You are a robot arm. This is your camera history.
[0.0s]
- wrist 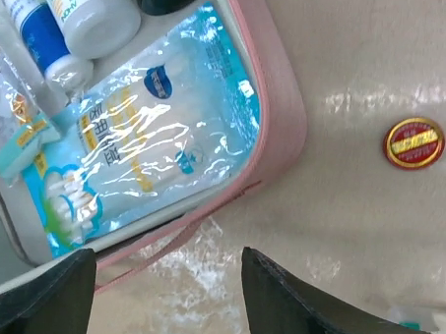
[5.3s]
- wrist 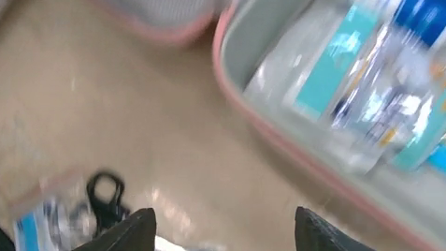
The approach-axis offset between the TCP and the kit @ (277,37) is 173 mm.
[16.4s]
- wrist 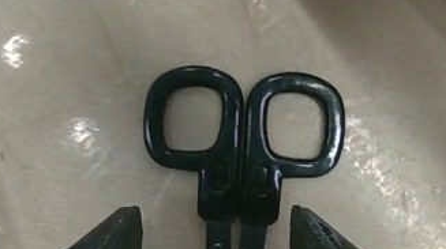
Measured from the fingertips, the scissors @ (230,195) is 21 mm away.
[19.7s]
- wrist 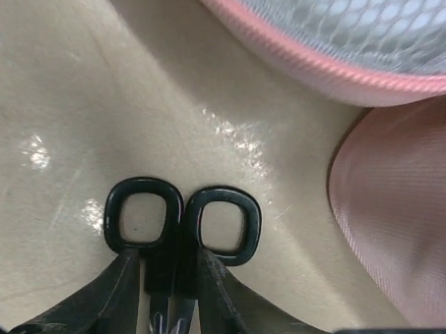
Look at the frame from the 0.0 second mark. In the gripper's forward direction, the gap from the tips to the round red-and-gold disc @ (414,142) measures 63 mm.
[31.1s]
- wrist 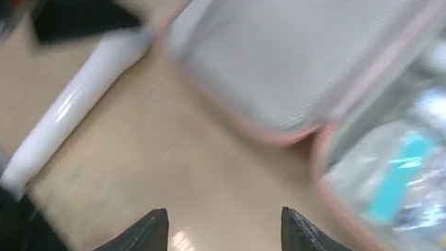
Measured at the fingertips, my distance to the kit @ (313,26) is 228 mm.
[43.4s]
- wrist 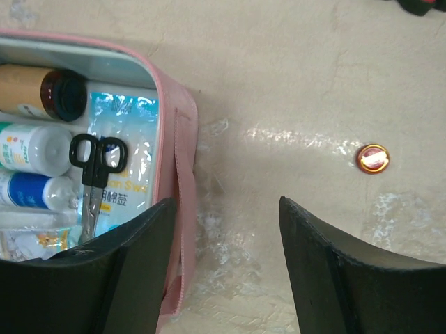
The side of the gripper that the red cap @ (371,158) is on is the right.
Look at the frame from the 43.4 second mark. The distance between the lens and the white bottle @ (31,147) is 223 mm.
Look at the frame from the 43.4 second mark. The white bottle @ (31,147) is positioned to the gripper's left.
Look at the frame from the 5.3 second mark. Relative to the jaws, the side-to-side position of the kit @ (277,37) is 39 mm to the right.
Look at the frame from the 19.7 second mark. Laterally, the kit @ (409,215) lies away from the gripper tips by 68 mm to the right.
